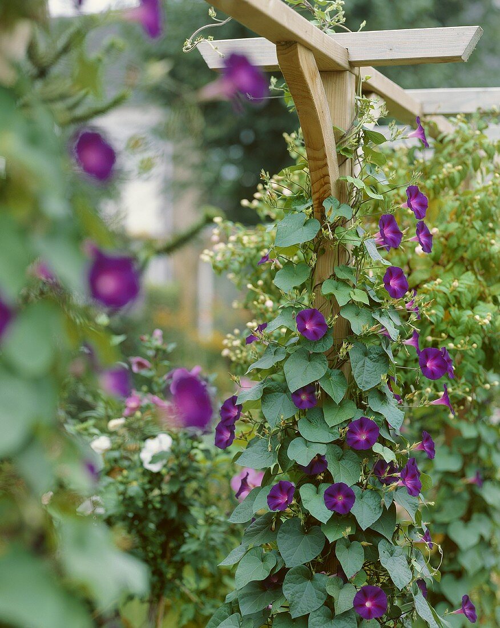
physical length of the weathered wood plank at (359, 45) (m): 0.52
camera-to-violet trumpet-shaped flower at (94, 155) distance (m): 1.12
gripper opening for the purple morning glory flower at (113, 280) (m): 0.07
true width of the green leaf at (299, 542) (m): 0.08
closer one (the green leaf at (299, 542), the purple morning glory flower at (113, 280)): purple morning glory flower
the weathered wood plank at (359, 45) grasp width (m): 0.06
